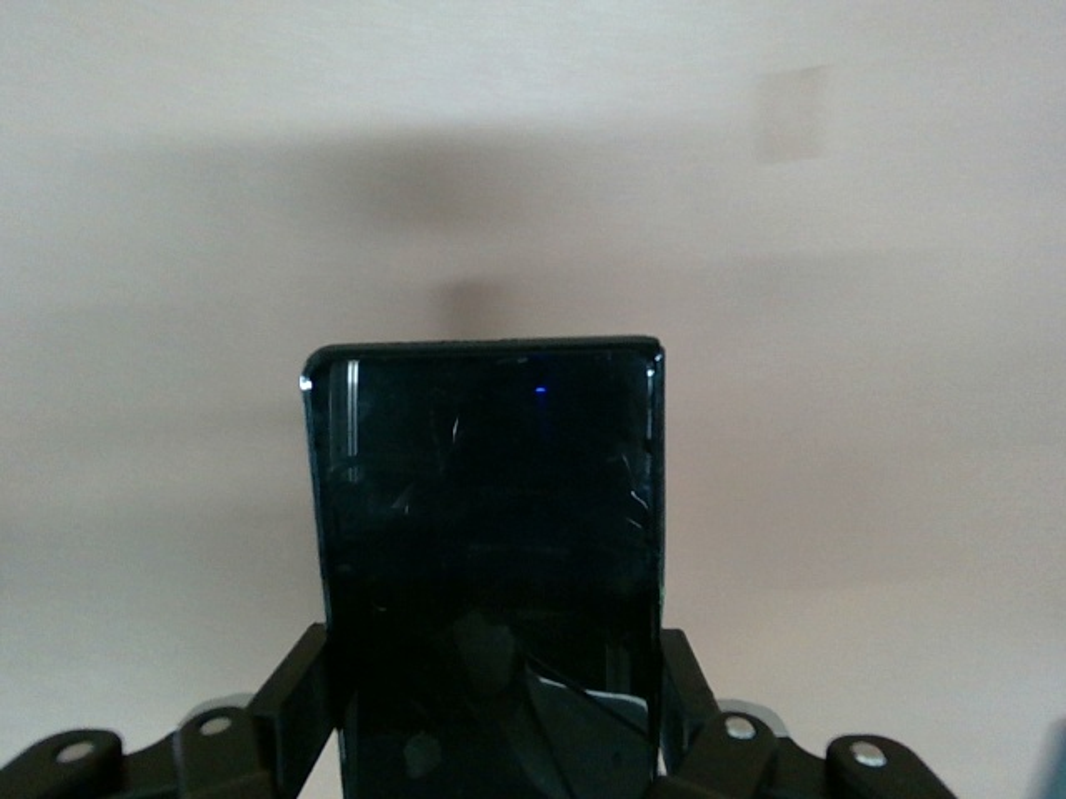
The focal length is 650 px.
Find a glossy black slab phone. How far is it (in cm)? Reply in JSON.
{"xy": [487, 473], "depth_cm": 12.7}
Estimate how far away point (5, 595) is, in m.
0.279
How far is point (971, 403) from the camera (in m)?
0.283
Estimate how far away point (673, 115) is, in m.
0.220
